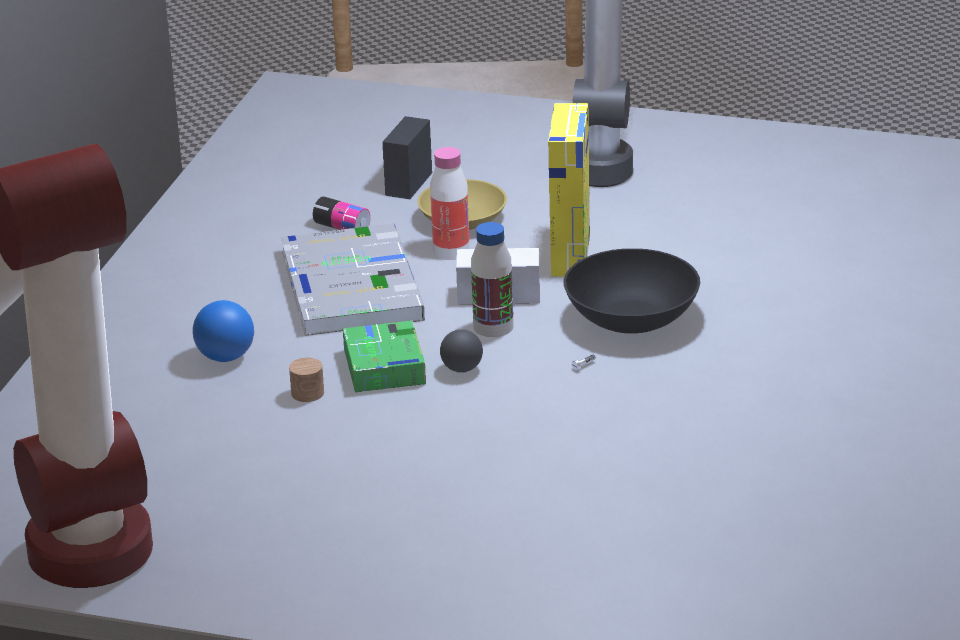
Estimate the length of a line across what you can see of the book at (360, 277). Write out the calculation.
Real size ≈ 13.7 cm
Opposite edges: (291, 286), (411, 271)
Size in pixels = √((411 − 291)² + (286 − 271)²) = 121 px
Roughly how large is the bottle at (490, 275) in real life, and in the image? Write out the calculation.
Real size ≈ 12.9 cm
Opposite edges: (489, 222), (493, 336)
Size in pixels = √((493 − 489)² + (336 − 222)²) = 114 px
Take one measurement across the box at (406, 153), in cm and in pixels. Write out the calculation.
Real size ≈ 10.2 cm
Opposite edges: (405, 116), (409, 198)
Size in pixels = √((409 − 405)² + (198 − 116)²) = 82 px
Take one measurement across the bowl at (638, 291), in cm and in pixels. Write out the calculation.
Real size ≈ 14.5 cm
Opposite edges: (565, 291), (697, 291)
Size in pixels = 697 − 565 = 132 px
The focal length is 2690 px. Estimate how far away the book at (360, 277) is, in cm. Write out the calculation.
Distance = focal length × real size / size in pixels = 2690 × 13.7 / 121 = 304.6 cm
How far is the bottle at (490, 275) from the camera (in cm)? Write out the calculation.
Distance = focal length × real size / size in pixels = 2690 × 12.9 / 114 = 304.4 cm
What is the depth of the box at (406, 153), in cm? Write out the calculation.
Distance = focal length × real size / size in pixels = 2690 × 10.2 / 82 = 334.6 cm
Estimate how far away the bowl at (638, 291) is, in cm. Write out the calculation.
Distance = focal length × real size / size in pixels = 2690 × 14.5 / 132 = 295.5 cm
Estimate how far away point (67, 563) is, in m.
2.557
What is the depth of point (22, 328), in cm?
325.3
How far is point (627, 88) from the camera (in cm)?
321.8
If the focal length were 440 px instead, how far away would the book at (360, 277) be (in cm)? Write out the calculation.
Distance = focal length × real size / size in pixels = 440 × 13.7 / 121 = 49.8 cm
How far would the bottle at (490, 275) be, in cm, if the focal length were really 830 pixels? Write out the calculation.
Distance = focal length × real size / size in pixels = 830 × 12.9 / 114 = 93.9 cm
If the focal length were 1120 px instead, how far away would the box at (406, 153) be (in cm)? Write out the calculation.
Distance = focal length × real size / size in pixels = 1120 × 10.2 / 82 = 139.3 cm
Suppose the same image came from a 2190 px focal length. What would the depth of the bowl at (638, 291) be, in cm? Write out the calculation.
Distance = focal length × real size / size in pixels = 2190 × 14.5 / 132 = 240.6 cm
